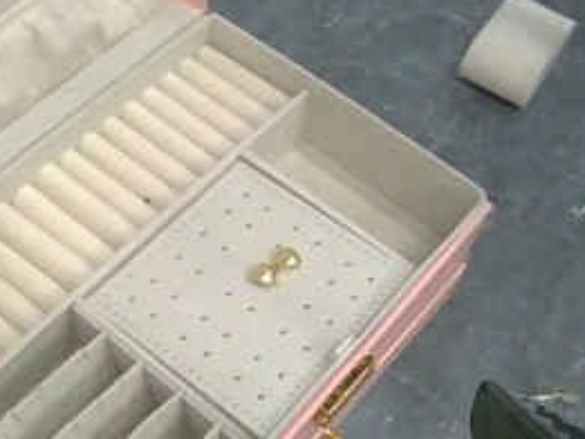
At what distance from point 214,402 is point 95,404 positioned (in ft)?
0.148

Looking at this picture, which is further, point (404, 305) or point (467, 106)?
point (467, 106)

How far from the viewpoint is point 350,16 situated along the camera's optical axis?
0.581 meters

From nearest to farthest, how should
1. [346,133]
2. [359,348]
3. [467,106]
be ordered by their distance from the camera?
[359,348], [346,133], [467,106]

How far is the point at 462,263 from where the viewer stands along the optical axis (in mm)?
436

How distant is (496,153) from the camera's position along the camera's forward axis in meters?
0.529

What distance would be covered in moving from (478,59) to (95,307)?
0.961ft

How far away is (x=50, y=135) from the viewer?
39.1 centimetres

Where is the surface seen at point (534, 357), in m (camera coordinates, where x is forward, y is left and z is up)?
(0.453, -0.123, -0.071)

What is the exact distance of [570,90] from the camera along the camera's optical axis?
1.858 ft

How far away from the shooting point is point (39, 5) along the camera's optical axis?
14.94 inches

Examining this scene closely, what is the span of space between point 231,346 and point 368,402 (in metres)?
0.107

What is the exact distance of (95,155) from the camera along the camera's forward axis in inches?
16.05

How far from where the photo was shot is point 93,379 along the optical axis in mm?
345

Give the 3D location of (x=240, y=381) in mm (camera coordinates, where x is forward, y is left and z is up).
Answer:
(339, 20, -64)

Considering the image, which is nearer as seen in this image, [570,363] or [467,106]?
[570,363]

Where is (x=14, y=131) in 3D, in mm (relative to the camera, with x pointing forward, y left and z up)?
(386, 123, 39)

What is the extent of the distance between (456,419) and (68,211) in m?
0.210

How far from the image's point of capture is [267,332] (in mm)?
354

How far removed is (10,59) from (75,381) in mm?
141

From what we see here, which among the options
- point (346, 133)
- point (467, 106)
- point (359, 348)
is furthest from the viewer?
point (467, 106)

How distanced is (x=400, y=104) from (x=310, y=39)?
0.238 ft
